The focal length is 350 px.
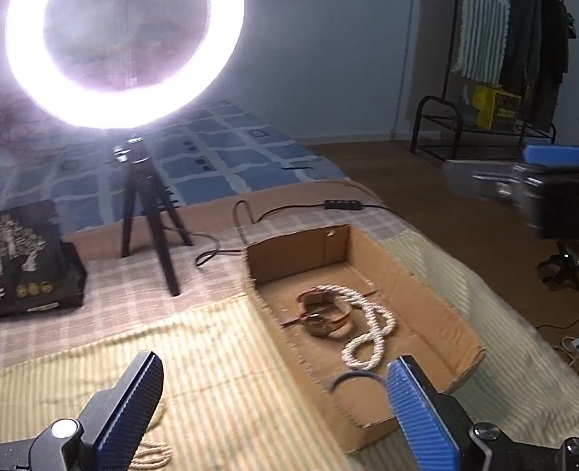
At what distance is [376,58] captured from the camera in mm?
1896

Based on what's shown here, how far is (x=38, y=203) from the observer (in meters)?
0.341

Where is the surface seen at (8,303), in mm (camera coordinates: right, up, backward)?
(-367, -80, -347)

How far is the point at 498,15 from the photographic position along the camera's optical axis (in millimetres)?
1553

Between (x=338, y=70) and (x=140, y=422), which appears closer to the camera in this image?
(x=140, y=422)

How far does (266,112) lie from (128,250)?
1.475 m

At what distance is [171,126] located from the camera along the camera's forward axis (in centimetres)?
113.6

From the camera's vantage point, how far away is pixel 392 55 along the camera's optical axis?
1.917m

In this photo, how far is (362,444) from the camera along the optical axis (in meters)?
0.254

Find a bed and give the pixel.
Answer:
(212, 361)

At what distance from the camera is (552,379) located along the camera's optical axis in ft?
1.100

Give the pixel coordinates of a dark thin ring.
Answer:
(356, 379)

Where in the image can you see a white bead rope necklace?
(375,333)

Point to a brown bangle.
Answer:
(324, 318)

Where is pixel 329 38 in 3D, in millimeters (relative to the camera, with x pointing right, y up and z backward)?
(229, 1085, -1717)

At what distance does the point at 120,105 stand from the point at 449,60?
1875 millimetres

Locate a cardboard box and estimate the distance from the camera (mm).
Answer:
(442,327), 361 mm

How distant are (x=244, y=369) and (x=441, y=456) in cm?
30.2

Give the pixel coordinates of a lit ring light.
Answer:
(124, 20)

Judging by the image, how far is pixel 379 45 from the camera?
6.065 feet

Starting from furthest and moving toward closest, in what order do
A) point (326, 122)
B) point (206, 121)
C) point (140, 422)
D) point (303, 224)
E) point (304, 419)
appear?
point (326, 122), point (206, 121), point (303, 224), point (304, 419), point (140, 422)

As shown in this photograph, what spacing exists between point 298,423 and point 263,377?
6.3 cm

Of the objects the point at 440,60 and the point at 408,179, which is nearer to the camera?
the point at 408,179
